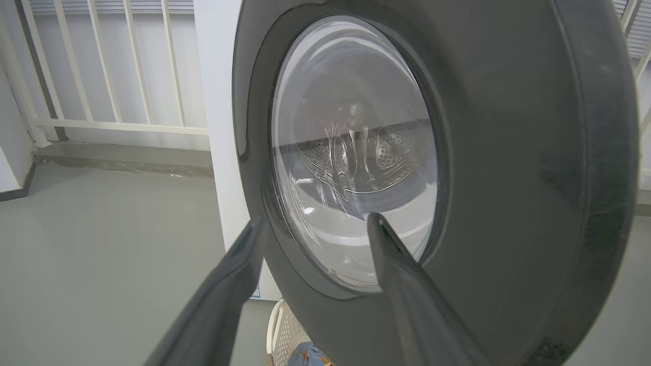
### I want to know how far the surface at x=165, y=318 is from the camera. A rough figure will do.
59 cm.

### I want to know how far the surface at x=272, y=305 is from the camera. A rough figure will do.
64 cm.

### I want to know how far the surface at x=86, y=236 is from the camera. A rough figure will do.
82 cm.

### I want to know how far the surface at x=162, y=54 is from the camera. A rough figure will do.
115 cm.

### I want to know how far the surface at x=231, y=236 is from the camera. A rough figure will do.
55 cm.

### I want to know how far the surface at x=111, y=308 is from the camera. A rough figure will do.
60 cm.

